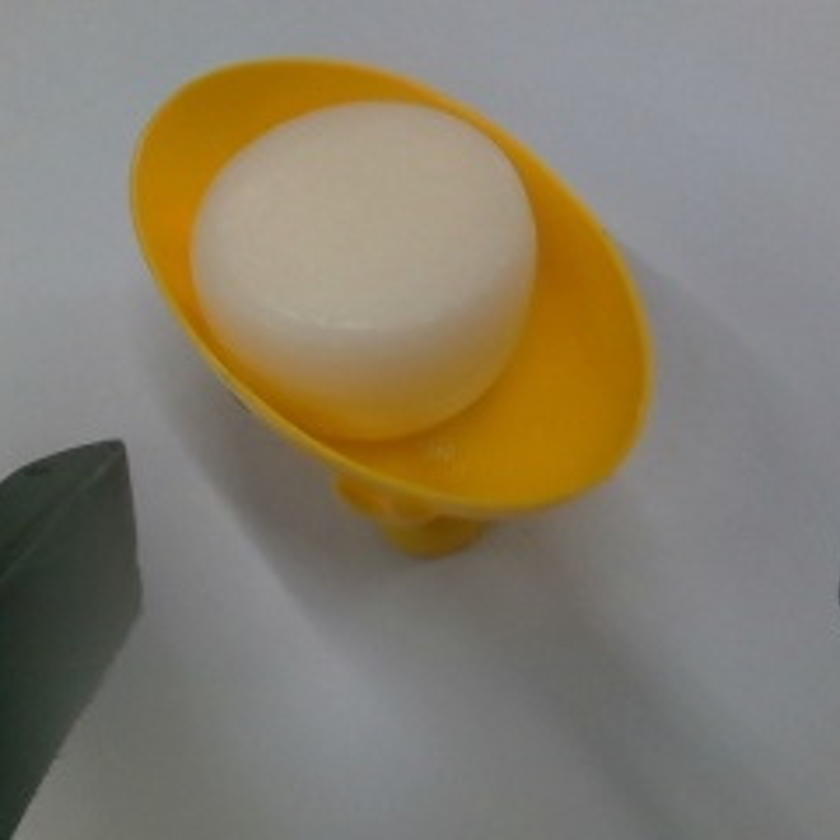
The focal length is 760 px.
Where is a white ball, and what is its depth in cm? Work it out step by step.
Position in the image: (365, 246)
Edge pixels: (194, 269), (533, 269)
Span in pixels = 533 - 194 = 339 px
Physical span ≈ 6.3 cm
Depth = focal length × physical span / span in pixels = 760 × 6.3 / 339 = 14.1 cm
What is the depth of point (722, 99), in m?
0.232
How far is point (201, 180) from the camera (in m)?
0.174
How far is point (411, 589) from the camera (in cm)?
16.9
